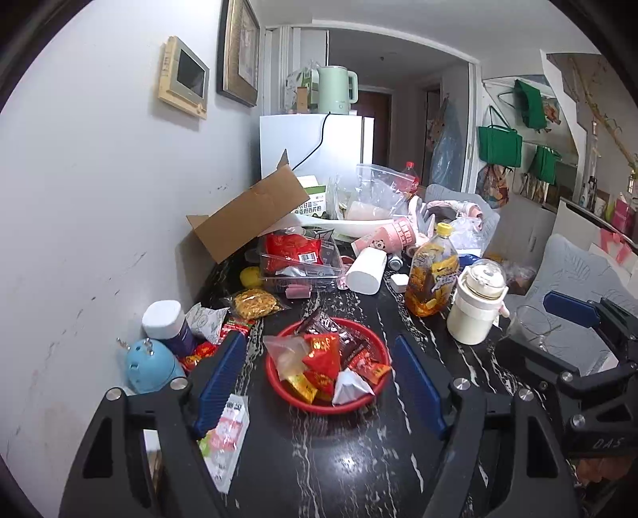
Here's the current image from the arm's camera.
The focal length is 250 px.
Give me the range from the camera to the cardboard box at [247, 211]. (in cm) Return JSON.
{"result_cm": 45.1}
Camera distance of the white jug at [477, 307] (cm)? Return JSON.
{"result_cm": 34.4}
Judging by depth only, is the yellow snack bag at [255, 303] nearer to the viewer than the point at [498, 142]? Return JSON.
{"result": true}
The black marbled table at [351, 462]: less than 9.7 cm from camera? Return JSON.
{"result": false}
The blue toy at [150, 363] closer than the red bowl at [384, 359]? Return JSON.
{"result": true}
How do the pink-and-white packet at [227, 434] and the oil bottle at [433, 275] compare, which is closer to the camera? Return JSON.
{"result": "pink-and-white packet"}
